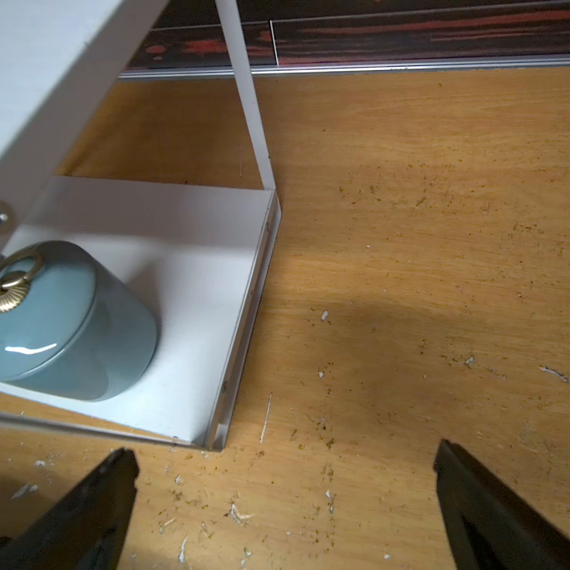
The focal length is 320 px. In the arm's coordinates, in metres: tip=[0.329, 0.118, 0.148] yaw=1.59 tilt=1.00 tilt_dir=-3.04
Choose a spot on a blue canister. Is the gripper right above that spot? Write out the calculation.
Blue canister: at (53, 321)
Going straight down, the gripper lands at: (307, 474)
Offset right in the image ≈ -0.118 m
Offset up in the image ≈ 0.059 m
Image right, in the arm's axes = (cos(yaw), sin(yaw)) = (cos(1.59), sin(1.59)) = (-0.019, 1.000)
Image up, in the arm's axes = (-sin(yaw), cos(yaw)) = (-1.000, -0.019)
Move = offset right · image right + offset up · image up = -0.118 · (-0.019, 1.000) + 0.059 · (-1.000, -0.019) = (-0.057, -0.119) m
Target = tip + move = (0.329, 0.118) + (-0.057, -0.119) = (0.272, -0.001) m
Length of the move = √((-0.057)² + (-0.119)²) = 0.132 m
Lined up (within 0.02 m)? 0.132 ≥ 0.02, so no
